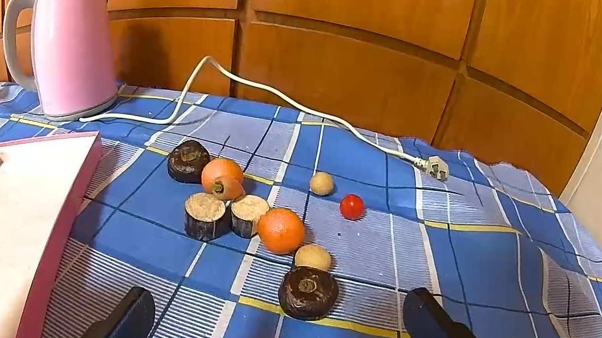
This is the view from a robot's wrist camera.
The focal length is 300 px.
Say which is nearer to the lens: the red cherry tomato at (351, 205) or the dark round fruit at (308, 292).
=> It's the dark round fruit.
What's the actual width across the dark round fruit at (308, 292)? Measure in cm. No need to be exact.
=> 4 cm wide.
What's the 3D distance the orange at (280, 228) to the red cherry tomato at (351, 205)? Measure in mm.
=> Close to 93 mm.
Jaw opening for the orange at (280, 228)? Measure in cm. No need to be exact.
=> I'd estimate 4 cm.
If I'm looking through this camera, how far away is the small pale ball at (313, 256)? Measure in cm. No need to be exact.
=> Around 23 cm.
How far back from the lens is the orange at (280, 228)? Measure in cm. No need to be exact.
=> The camera is 24 cm from the orange at (280, 228).
